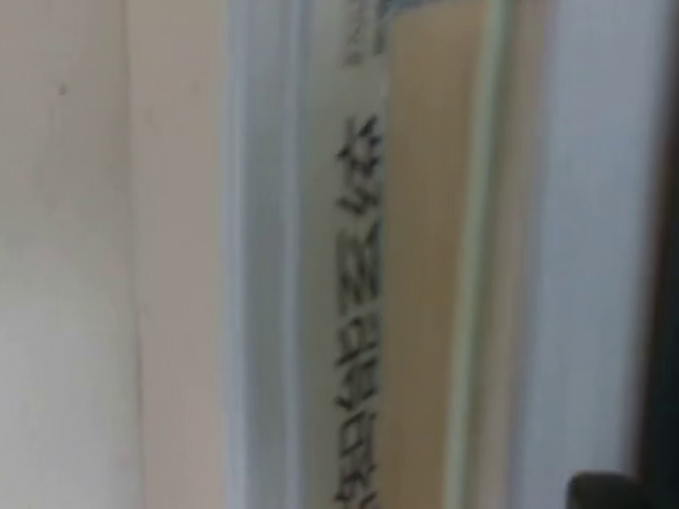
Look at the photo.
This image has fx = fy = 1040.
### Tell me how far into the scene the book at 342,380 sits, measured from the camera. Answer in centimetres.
21.3

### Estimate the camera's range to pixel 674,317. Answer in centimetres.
12.3

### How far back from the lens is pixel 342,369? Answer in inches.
8.4

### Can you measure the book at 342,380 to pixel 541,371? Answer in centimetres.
9.0

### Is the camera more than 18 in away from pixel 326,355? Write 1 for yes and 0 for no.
0

